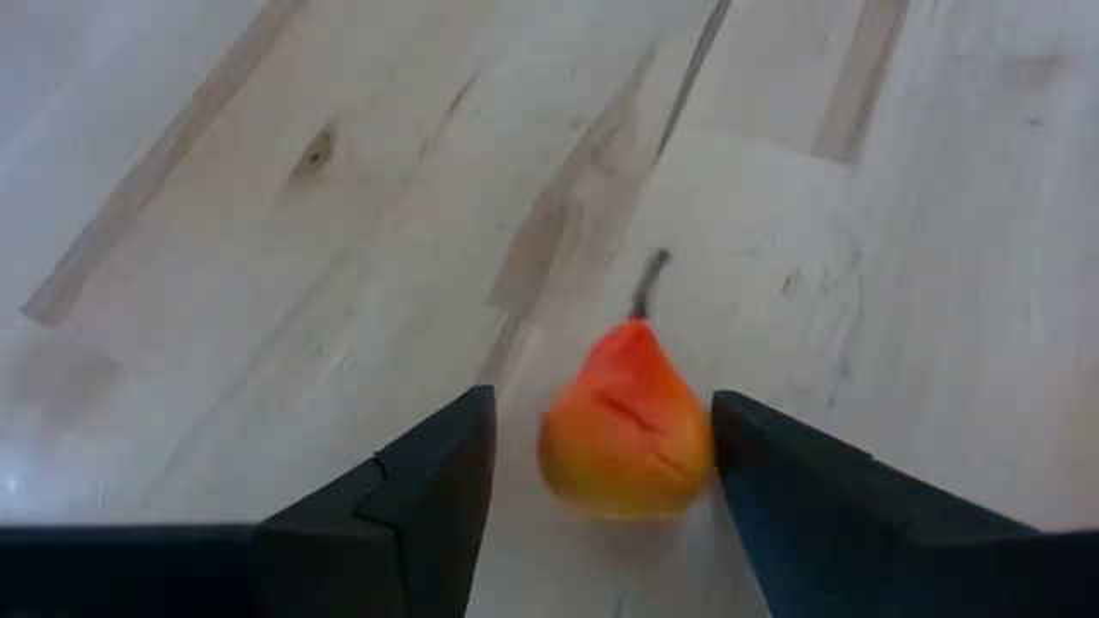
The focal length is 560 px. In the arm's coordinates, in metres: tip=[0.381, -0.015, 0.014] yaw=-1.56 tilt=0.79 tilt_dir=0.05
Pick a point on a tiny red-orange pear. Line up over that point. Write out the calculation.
Tiny red-orange pear: pixel (624, 436)
Going straight down, the gripper lands at: (605, 411)
Offset right in the image ≈ 0.003 m
Offset up in the image ≈ -0.008 m
Image right, in the arm's axes = (cos(yaw), sin(yaw)) = (cos(-1.56), sin(-1.56)) = (0.011, -1.000)
Image up, in the arm's axes = (-sin(yaw), cos(yaw)) = (1.000, 0.011)
Move = offset right × image right + offset up × image up = 0.003 × (0.011, -1.000) + (-0.008) × (1.000, 0.011) = (-0.008, -0.003) m
New position = tip + move = (0.381, -0.015) + (-0.008, -0.003) = (0.373, -0.018) m
Distance to move = √((-0.008)² + (-0.003)²) = 0.009 m
Lined up already (within 0.02 m)? 0.009 < 0.02, so yes
